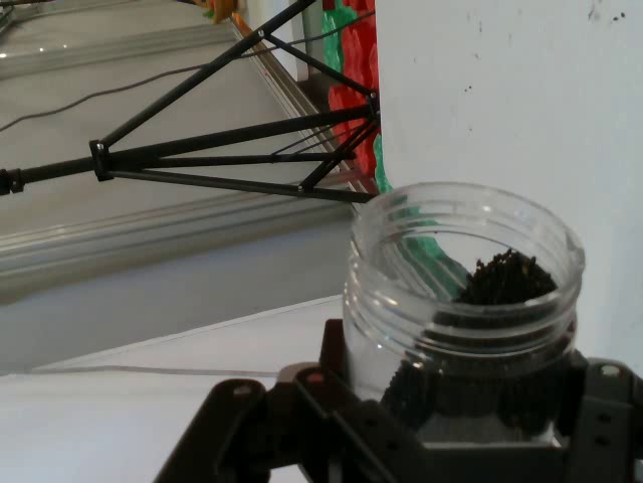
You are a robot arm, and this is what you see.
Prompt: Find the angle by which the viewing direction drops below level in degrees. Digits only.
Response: 9

